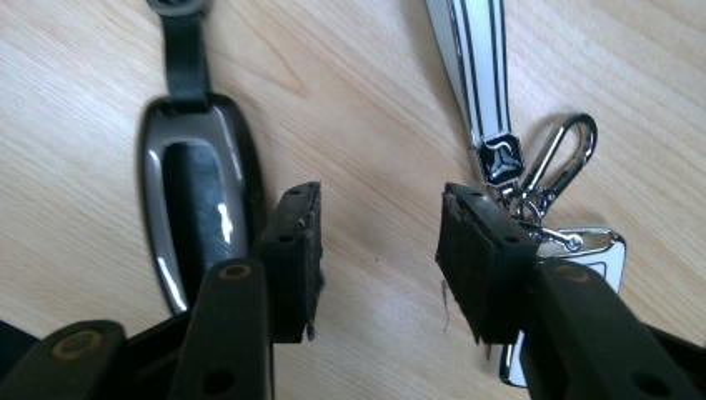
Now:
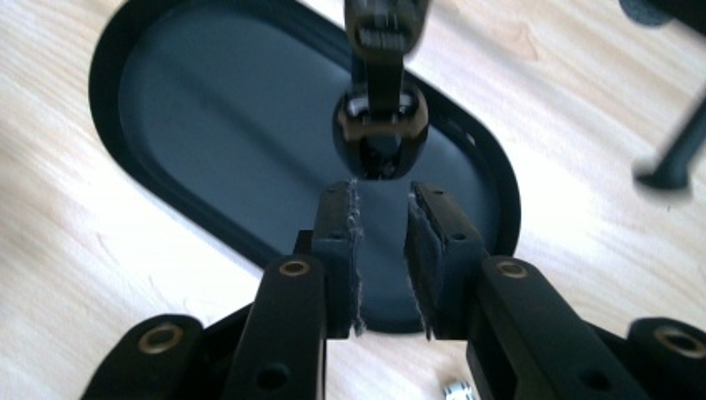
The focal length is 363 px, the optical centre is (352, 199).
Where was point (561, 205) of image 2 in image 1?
out of view
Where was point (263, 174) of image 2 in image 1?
out of view
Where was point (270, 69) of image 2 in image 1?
out of view
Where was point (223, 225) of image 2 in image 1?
out of view
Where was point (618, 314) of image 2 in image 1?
out of view
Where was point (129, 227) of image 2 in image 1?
out of view
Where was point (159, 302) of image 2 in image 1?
out of view
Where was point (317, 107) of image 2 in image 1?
out of view
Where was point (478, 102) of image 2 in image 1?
out of view
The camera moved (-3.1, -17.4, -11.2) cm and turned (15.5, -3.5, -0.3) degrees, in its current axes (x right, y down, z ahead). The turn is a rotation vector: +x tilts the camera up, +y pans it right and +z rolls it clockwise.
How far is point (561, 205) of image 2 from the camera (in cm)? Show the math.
Same point in image 1: out of view, so can't triangulate
Depth by eye ≈ 25.6 cm
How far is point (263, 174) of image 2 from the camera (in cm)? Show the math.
Same point in image 1: out of view, so can't triangulate
Depth by eye ≈ 25.4 cm
